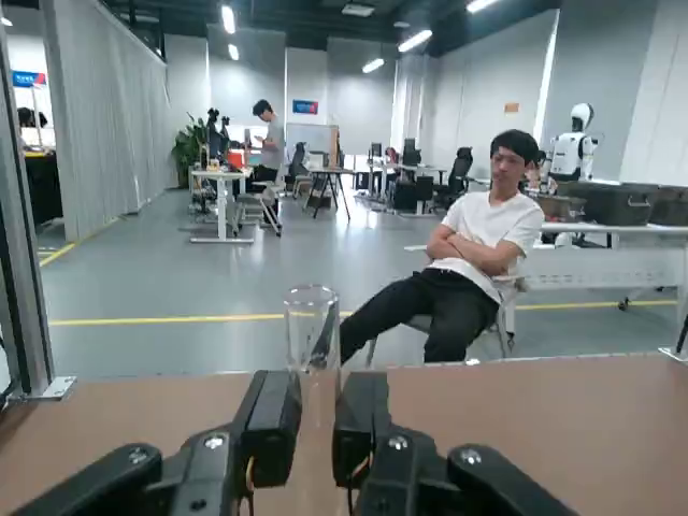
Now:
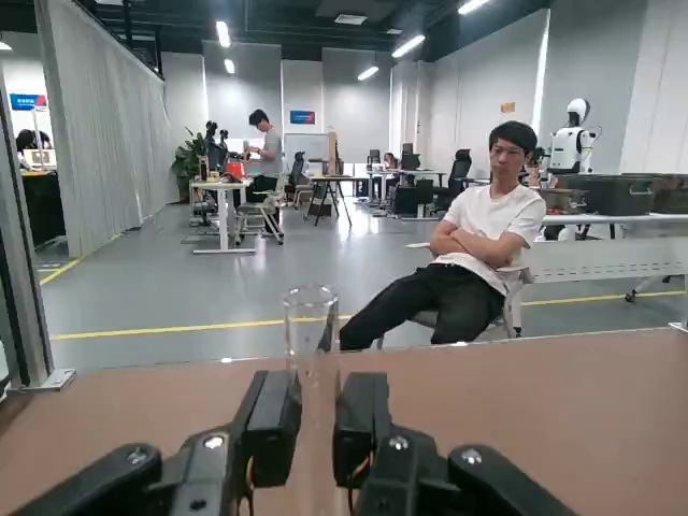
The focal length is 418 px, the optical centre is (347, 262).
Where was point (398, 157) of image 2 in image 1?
[399, 152]
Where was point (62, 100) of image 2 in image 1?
[63, 81]
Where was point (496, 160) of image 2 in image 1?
[496, 168]
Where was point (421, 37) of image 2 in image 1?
[428, 32]
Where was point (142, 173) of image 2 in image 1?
[141, 157]
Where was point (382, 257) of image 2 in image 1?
[379, 253]
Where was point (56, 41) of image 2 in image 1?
[58, 20]
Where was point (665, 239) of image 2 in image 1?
[661, 249]
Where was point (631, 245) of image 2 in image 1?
[626, 256]
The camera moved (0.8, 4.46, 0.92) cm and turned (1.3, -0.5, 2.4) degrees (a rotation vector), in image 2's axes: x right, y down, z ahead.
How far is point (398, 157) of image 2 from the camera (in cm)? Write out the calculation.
Match in image 1: (399, 152)
Lens distortion: small
With the camera's turn undone = (399, 152) rotated by (-1.3, 0.5, -2.4) degrees = (398, 160)
Disparity in y = 160 - 157 = 3 px, too small to triangulate
Depth ≈ 695.4 cm
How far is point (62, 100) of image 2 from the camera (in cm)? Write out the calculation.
Match in image 1: (63, 81)
Lens distortion: small
With the camera's turn undone = (63, 81) rotated by (-1.3, 0.5, -2.4) degrees = (64, 105)
Disparity in y = 105 - 100 = 5 px, too small to triangulate
Depth ≈ 385.2 cm
